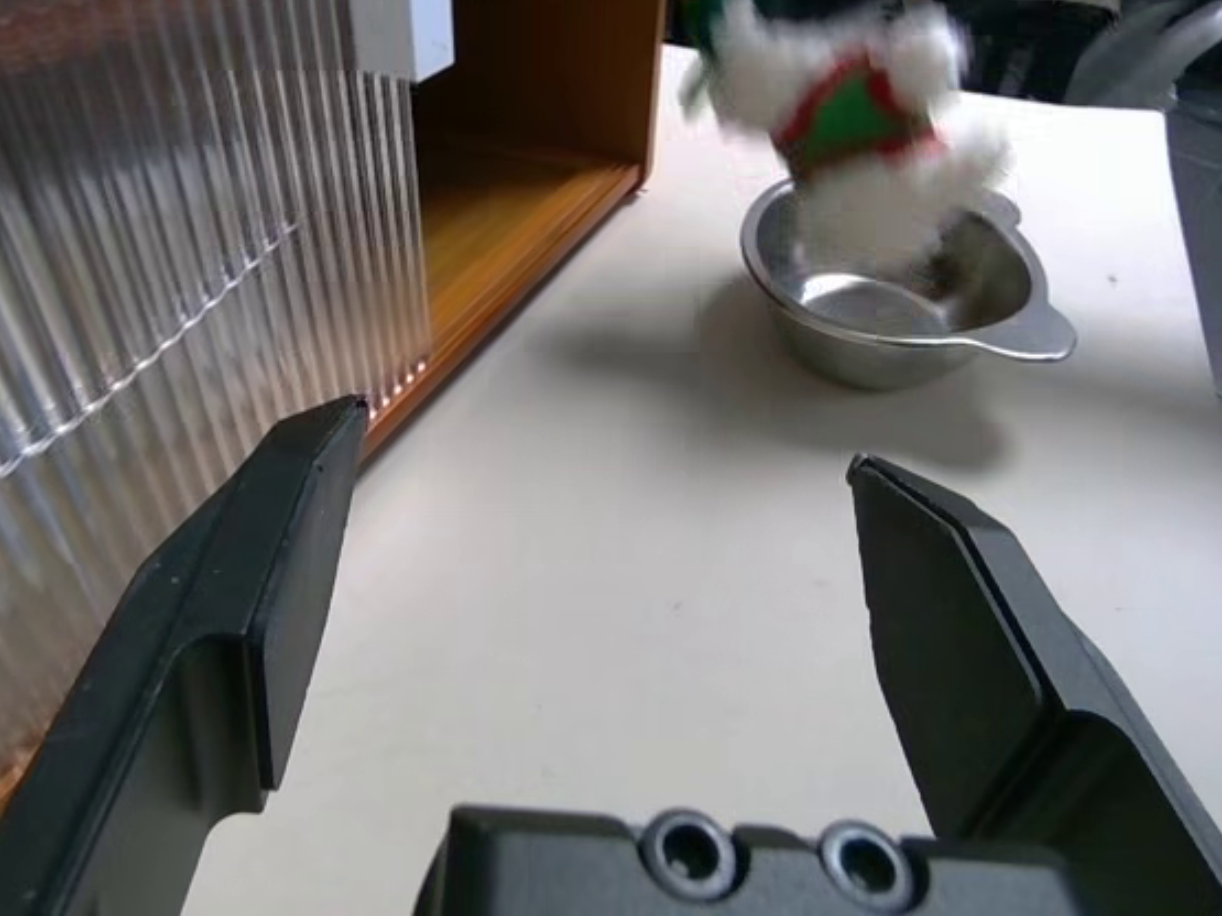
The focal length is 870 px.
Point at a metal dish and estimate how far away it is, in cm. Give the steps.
Location: (991, 293)
Edge pixels: (755, 280), (1047, 298)
Apparent size = √((1047 − 755)² + (298 − 280)²) = 293 px
True size ≈ 10.2 cm
Depth = focal length × true size / apparent size = 870 × 10.2 / 293 = 30.3 cm
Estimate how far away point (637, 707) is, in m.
0.22
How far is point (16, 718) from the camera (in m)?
0.18
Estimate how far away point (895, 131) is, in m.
0.28
